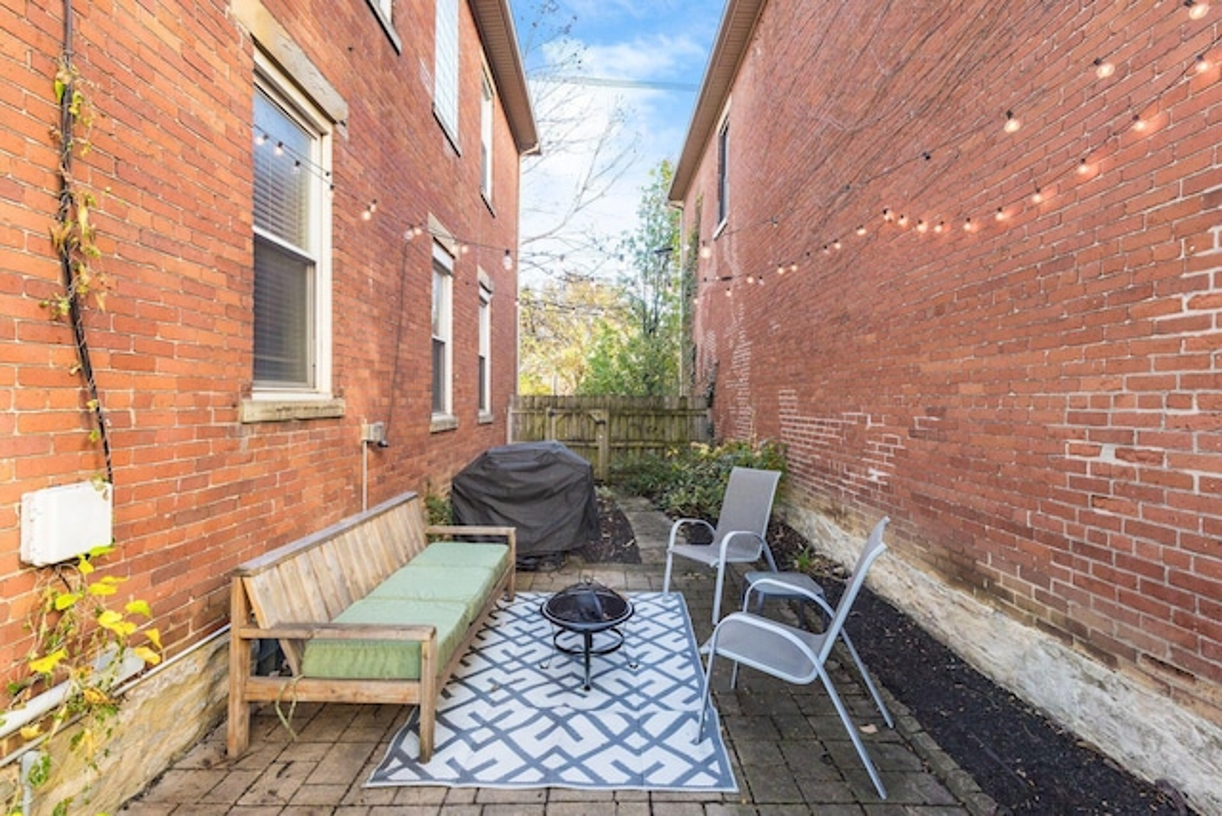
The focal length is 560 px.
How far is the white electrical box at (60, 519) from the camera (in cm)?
179.5
